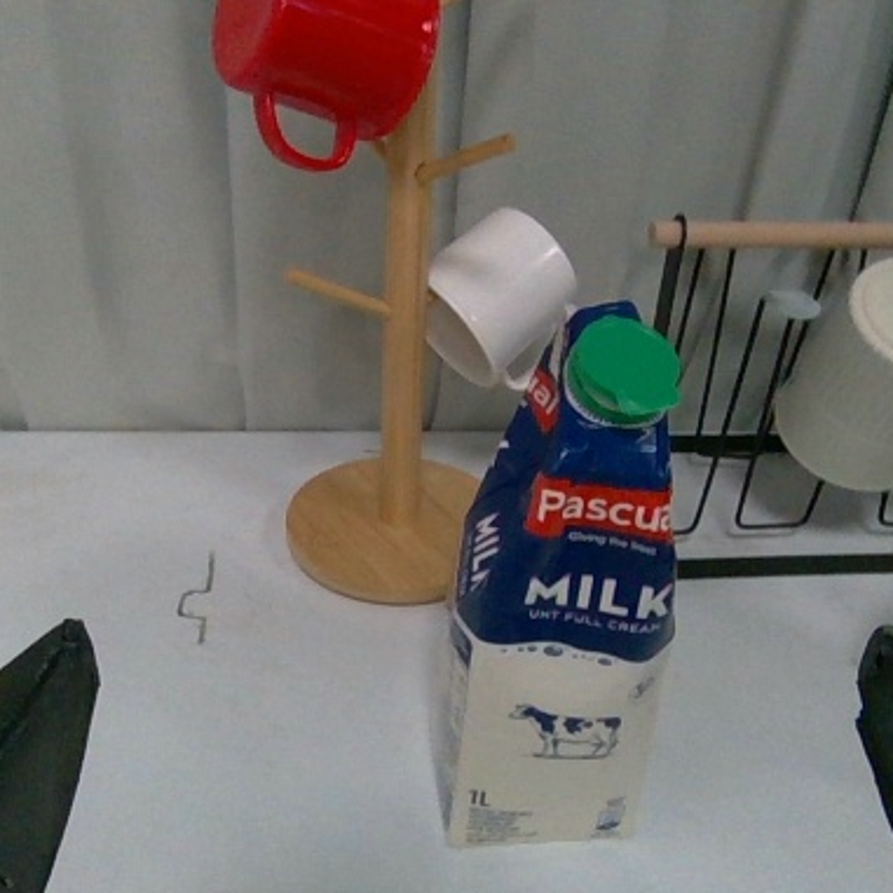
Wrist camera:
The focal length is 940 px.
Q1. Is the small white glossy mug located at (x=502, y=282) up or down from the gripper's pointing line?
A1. down

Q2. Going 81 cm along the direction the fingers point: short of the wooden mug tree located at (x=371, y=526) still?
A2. no

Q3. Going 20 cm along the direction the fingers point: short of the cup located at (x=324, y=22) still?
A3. yes

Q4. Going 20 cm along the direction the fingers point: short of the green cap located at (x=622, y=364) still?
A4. no

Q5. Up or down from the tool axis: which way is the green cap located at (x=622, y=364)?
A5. down

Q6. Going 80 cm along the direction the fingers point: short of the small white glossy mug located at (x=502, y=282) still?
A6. no

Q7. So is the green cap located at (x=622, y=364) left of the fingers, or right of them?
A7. right

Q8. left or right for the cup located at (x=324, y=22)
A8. left

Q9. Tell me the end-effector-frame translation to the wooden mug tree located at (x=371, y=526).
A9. left: 1.0 cm / down: 23.5 cm / forward: 35.0 cm

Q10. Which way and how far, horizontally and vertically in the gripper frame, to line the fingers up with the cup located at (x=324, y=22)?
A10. left: 2.7 cm / up: 2.9 cm

